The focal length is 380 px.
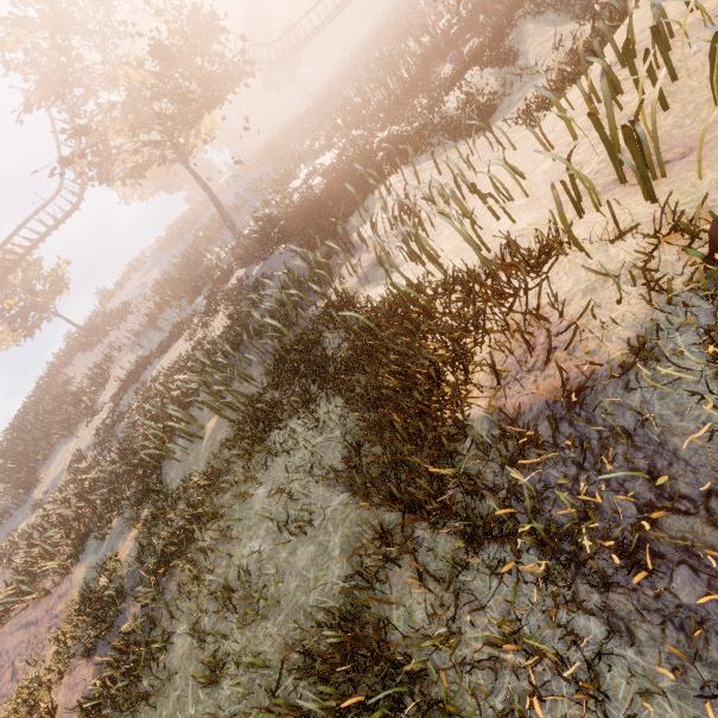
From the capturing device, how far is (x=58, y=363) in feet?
128

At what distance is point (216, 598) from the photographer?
200 inches

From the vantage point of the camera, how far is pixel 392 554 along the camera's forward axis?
12.9 ft

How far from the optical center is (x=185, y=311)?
24.5 meters

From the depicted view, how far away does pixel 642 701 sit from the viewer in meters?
2.48

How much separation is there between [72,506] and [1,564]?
8.97 metres

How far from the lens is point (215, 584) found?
5512 mm

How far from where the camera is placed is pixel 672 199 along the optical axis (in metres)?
3.77

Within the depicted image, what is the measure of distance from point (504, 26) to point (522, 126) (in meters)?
5.90

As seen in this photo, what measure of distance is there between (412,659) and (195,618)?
370 cm

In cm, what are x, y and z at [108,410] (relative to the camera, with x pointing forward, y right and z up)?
(2094, -1404, -284)

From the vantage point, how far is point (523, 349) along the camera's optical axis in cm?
382

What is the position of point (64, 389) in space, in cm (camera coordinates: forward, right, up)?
(3214, -2537, -264)

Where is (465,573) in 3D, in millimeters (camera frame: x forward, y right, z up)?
(3353, 935, -1888)

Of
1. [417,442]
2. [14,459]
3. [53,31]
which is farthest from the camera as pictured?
[14,459]

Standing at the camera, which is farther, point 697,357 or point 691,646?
point 697,357

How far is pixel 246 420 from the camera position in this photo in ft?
25.9

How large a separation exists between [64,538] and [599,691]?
599 inches

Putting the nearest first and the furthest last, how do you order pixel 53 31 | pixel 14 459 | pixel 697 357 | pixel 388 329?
pixel 697 357 → pixel 388 329 → pixel 53 31 → pixel 14 459

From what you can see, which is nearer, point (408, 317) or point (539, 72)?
point (408, 317)

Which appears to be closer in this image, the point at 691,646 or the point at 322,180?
the point at 691,646

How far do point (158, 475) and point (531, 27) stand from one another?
1769 centimetres

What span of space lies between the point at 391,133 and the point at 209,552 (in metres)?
17.0
